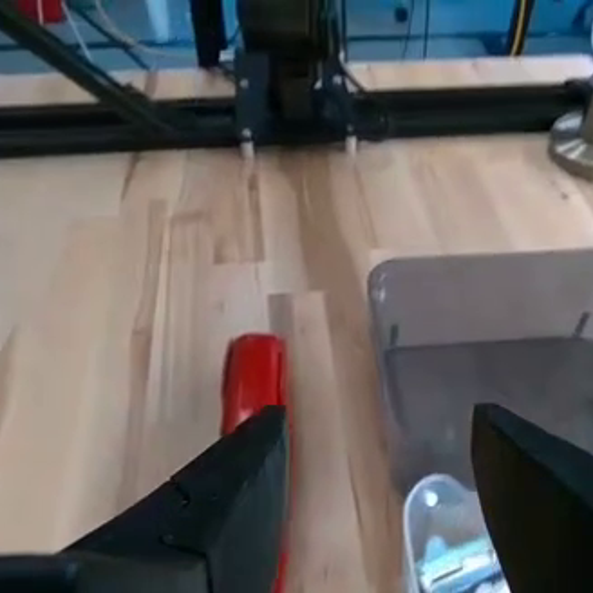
**Question:** If y increases upward from the bottom of the image, is the y of the red stapler seen at (254, 387) minus the y of the small metal stapler remover seen at (452, 561) positive or negative?
**Answer:** Positive.

**Question:** Viewing this photo on a small screen that starts at the top and scrolls down, which of the small metal stapler remover seen at (452, 561) or the red stapler seen at (254, 387) comes into view first?
**Answer:** The red stapler.

**Question:** Facing the camera, which way do I nudge the small metal stapler remover seen at (452, 561) so it gets nearer the red stapler seen at (254, 387), my right or left?
**Answer:** Right.

**Question:** To push the small metal stapler remover seen at (452, 561) away from the gripper, which side of it should your hand go on, right or left, as seen from the camera?
**Answer:** Left.

